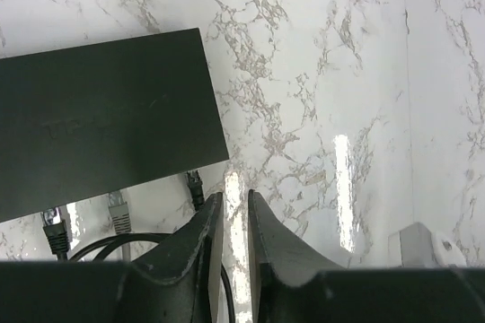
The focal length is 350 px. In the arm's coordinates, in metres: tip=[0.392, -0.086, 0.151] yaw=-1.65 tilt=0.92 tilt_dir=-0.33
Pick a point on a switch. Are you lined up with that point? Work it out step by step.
Switch: at (93, 120)
Where the gripper would land, going straight down: (184, 182)
Gap right in the picture: about -0.063 m
Gap up in the picture: about 0.044 m
Picture right, in the arm's axes = (cos(yaw), sin(yaw)) = (cos(-1.65), sin(-1.65)) = (-0.079, -0.997)
Picture up, in the arm's axes = (-sin(yaw), cos(yaw)) = (0.997, -0.079)
Move = gap right * picture right + gap up * picture up = -0.063 * (-0.079, -0.997) + 0.044 * (0.997, -0.079) = (0.049, 0.059) m
Target = tip + move = (0.392, -0.086) + (0.049, 0.059) = (0.441, -0.027) m
Length of the move = sqrt(0.049^2 + 0.059^2) = 0.077 m
Lined up (within 0.02 m)? 0.077 >= 0.02, so no
